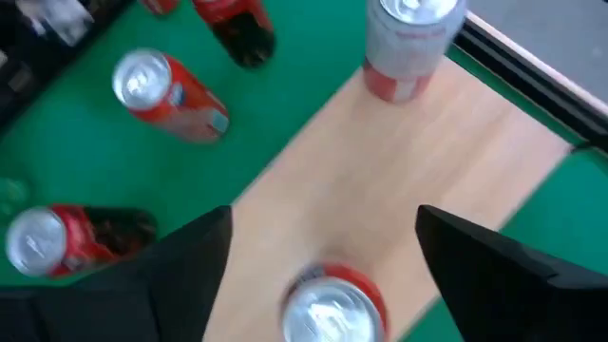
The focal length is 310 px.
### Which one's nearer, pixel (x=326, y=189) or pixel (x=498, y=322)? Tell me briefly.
Comparing how far pixel (x=326, y=189) and pixel (x=498, y=322) are from the camera, the nearer is pixel (x=498, y=322).

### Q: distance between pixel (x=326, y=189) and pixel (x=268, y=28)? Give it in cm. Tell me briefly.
The Euclidean distance from pixel (x=326, y=189) to pixel (x=268, y=28) measures 18.9 cm.

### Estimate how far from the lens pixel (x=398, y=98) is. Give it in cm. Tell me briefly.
The estimated depth of pixel (x=398, y=98) from the camera is 28.9 cm.

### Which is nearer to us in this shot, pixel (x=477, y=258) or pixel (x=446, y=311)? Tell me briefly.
Measured from the camera, the closer of pixel (x=477, y=258) and pixel (x=446, y=311) is pixel (x=477, y=258).

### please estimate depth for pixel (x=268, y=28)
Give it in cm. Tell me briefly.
The estimated depth of pixel (x=268, y=28) from the camera is 33.9 cm.

